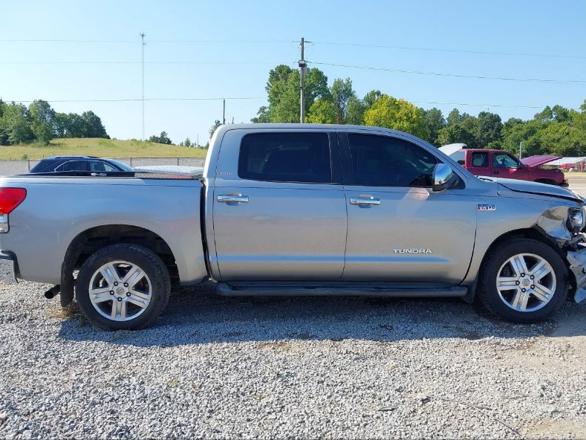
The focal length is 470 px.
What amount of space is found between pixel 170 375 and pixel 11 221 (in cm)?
214

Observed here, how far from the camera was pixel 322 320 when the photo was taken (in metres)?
4.58

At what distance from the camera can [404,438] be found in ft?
8.84

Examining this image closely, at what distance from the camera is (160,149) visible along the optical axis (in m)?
74.2

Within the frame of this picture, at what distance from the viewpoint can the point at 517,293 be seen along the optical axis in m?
4.44

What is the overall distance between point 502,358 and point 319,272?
1683 millimetres

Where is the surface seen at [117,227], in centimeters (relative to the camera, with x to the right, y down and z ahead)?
(-165, 7, 437)

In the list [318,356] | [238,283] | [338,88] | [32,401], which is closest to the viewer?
[32,401]

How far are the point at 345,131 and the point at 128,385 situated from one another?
2.93 meters

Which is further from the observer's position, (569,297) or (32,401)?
(569,297)

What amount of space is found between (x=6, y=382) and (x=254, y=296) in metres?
2.61

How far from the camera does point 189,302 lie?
17.2ft

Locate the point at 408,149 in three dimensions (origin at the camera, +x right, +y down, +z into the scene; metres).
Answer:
(1.14, -0.69, 4.57)

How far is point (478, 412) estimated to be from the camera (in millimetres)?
2966

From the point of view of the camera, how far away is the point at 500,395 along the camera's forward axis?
318 centimetres

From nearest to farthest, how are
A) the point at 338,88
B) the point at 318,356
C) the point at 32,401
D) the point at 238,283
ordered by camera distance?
the point at 32,401 → the point at 318,356 → the point at 238,283 → the point at 338,88

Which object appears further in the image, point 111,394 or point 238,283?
point 238,283

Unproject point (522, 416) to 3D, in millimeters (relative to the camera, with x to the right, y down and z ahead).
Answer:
(1432, 1225, 2931)

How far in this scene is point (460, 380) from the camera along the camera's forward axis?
337 centimetres

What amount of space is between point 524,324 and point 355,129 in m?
2.48

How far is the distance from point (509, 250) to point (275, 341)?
7.68 ft

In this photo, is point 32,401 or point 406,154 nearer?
point 32,401

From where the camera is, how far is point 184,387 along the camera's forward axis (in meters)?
3.25
